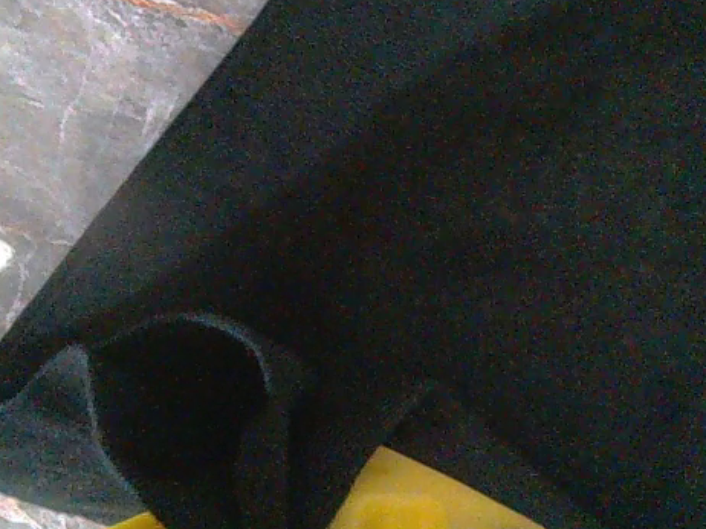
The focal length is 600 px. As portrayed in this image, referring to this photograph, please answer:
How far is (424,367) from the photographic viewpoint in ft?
0.495

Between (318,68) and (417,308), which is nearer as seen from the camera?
(318,68)

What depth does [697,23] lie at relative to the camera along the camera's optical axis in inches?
5.54

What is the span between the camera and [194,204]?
4.93 inches

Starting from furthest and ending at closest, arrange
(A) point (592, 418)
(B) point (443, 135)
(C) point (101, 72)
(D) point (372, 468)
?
1. (A) point (592, 418)
2. (B) point (443, 135)
3. (C) point (101, 72)
4. (D) point (372, 468)

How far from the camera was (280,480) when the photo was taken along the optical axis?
79 mm

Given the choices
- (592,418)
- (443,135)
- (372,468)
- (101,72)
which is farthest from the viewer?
(592,418)

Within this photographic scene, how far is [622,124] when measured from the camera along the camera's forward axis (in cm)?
14.5

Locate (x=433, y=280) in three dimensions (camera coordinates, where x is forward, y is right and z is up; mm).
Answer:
(146, 19, -4)

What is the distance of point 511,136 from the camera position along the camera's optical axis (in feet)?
0.460

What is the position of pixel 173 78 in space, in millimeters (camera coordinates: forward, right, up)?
(119, -37, 38)

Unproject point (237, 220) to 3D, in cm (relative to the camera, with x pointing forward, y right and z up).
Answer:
(12.9, -2.5, 0.9)

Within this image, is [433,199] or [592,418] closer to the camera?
[433,199]

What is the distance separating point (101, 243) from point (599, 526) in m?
0.159

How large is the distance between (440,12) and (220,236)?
0.067m

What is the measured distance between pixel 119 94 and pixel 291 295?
57mm

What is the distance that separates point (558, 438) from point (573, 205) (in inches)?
2.51

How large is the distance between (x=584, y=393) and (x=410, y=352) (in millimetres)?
53

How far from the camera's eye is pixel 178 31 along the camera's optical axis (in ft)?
0.380

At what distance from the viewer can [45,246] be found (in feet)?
0.411

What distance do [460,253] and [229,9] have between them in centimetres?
7.5

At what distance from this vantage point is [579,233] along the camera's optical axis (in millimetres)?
152

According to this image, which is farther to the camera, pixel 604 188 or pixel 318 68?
pixel 604 188
